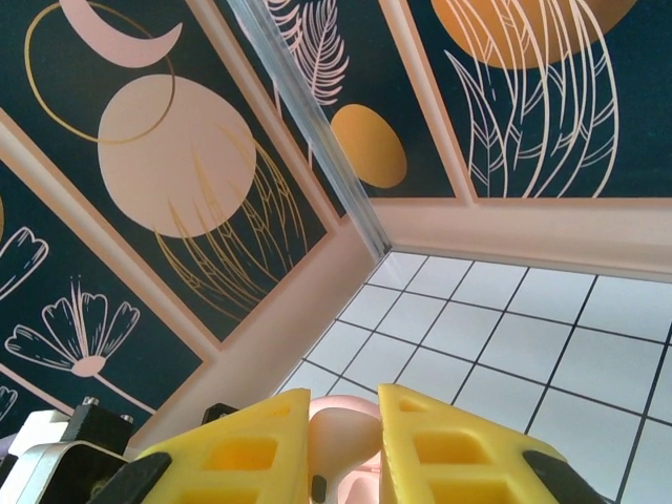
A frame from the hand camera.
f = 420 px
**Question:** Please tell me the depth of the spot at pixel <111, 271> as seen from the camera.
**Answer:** 61.2 cm

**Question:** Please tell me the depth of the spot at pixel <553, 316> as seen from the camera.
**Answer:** 58.5 cm

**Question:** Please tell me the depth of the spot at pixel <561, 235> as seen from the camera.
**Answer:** 63.8 cm

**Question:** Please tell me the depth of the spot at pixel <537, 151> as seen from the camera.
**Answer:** 56.9 cm

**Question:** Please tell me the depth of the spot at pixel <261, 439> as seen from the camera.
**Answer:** 7.1 cm

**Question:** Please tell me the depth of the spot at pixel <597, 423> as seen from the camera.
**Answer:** 45.5 cm

